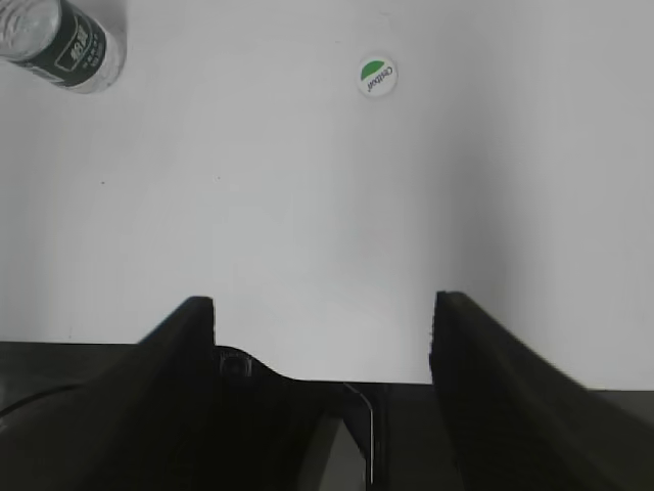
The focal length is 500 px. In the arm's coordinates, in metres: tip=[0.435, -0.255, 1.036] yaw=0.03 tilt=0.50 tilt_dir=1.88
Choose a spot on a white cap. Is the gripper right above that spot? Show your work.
White cap: pixel (378, 71)
Where the gripper would land: (368, 276)
Offset right in the image ~ 0.010 m
Offset up in the image ~ 0.157 m
Image right, in the arm's axes = (cos(yaw), sin(yaw)) = (cos(0.03), sin(0.03)) = (1.000, 0.030)
Image up, in the arm's axes = (-sin(yaw), cos(yaw)) = (-0.030, 1.000)
Move = offset right * image right + offset up * image up = 0.010 * (1.000, 0.030) + 0.157 * (-0.030, 1.000) = (0.005, 0.157) m
Goal = tip + move = (0.435, -0.255) + (0.005, 0.157) = (0.440, -0.098) m
Distance to move = sqrt(0.005**2 + 0.157**2) = 0.157 m
Lined up (within 0.02 m)? 0.157 >= 0.02, so no
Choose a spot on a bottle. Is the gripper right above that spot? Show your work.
Bottle: pixel (48, 38)
Where the gripper would land: (368, 276)
Offset right in the image ~ -0.206 m
Offset up in the image ~ 0.161 m
Image right, in the arm's axes = (cos(yaw), sin(yaw)) = (cos(0.03), sin(0.03)) = (1.000, 0.030)
Image up, in the arm's axes = (-sin(yaw), cos(yaw)) = (-0.030, 1.000)
Move = offset right * image right + offset up * image up = -0.206 * (1.000, 0.030) + 0.161 * (-0.030, 1.000) = (-0.211, 0.155) m
Goal = tip + move = (0.435, -0.255) + (-0.211, 0.155) = (0.224, -0.100) m
Distance to move = sqrt((-0.211)**2 + 0.155**2) = 0.262 m
Lined up (within 0.02 m)? 0.262 >= 0.02, so no
